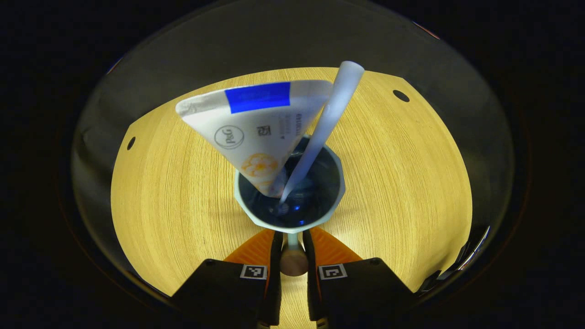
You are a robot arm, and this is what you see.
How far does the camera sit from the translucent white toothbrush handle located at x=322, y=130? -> Estimated at 8.1cm.
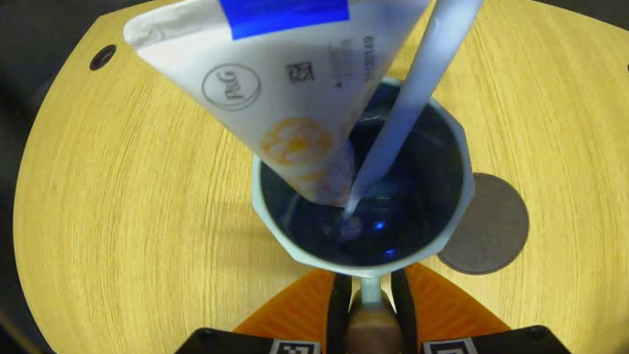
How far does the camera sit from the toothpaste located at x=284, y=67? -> Estimated at 4.8cm.
